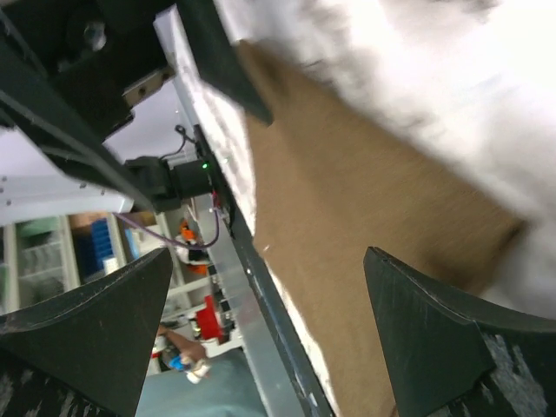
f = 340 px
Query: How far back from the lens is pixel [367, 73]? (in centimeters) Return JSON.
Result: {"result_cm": 16.3}
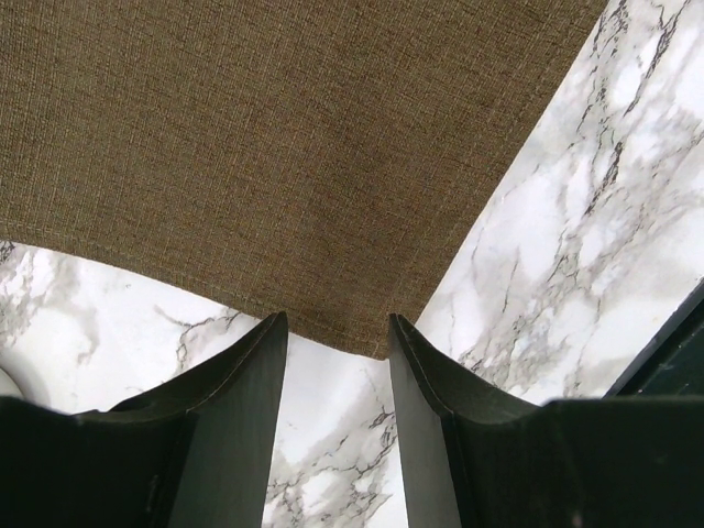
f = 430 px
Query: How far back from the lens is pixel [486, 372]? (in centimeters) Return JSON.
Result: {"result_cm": 21.7}
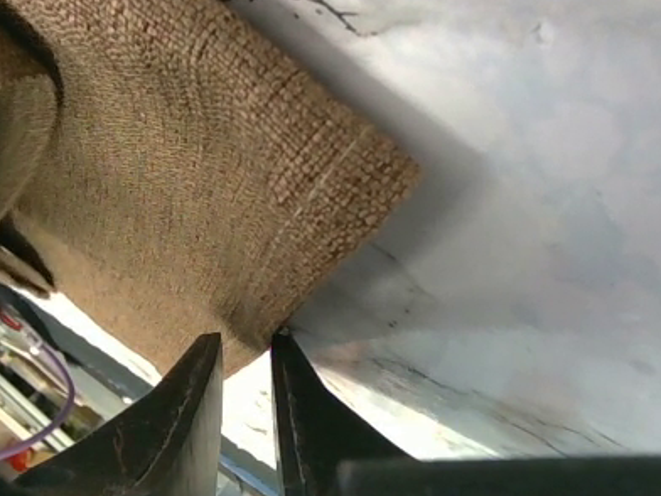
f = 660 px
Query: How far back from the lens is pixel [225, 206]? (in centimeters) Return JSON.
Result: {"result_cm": 9.7}
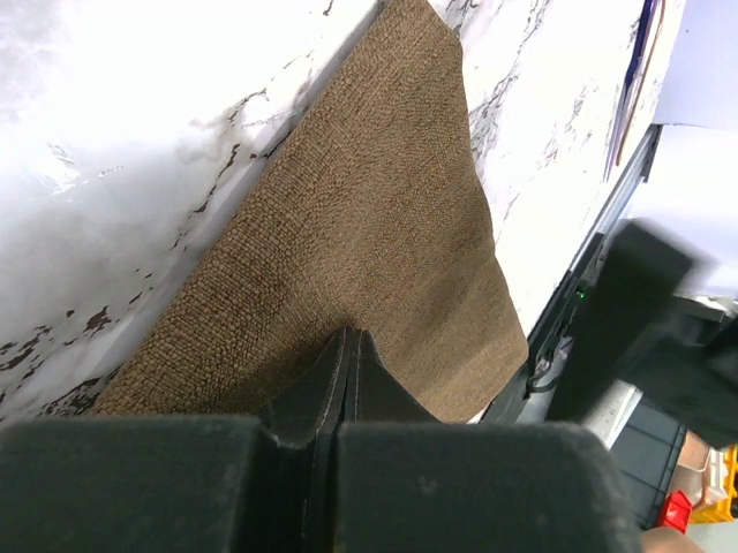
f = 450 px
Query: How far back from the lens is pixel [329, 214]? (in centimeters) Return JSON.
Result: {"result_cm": 11.8}
